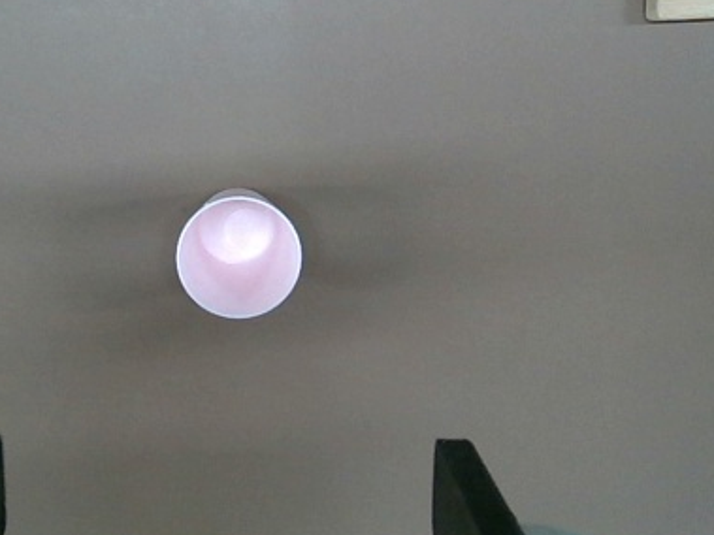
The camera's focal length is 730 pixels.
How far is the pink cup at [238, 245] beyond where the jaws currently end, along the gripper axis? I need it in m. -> Around 0.358 m to go.
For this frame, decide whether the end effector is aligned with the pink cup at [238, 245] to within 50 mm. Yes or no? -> Yes
